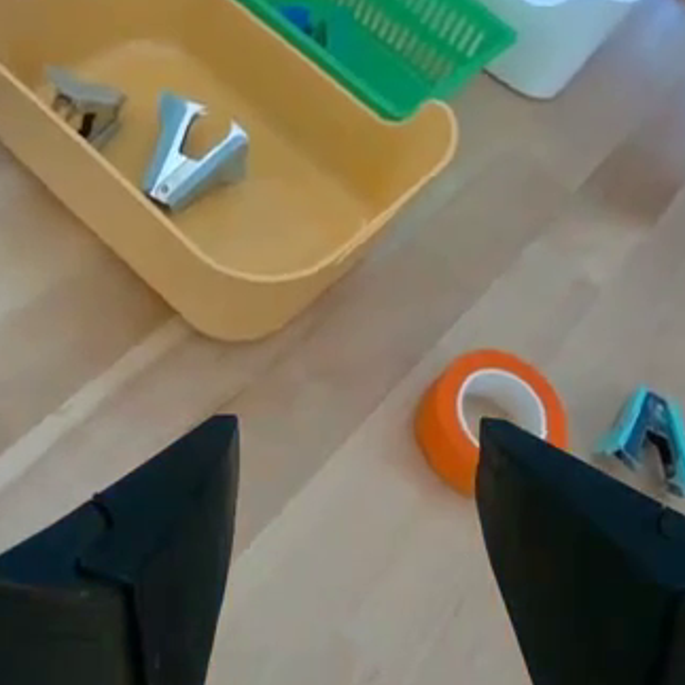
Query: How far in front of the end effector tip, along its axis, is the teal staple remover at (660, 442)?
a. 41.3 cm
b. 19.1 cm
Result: b
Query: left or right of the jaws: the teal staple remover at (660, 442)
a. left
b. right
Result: b
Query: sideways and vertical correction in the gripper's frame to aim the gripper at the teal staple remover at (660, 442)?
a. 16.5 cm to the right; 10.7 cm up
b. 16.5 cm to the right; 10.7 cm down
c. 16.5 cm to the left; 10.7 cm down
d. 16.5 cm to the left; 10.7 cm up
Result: b
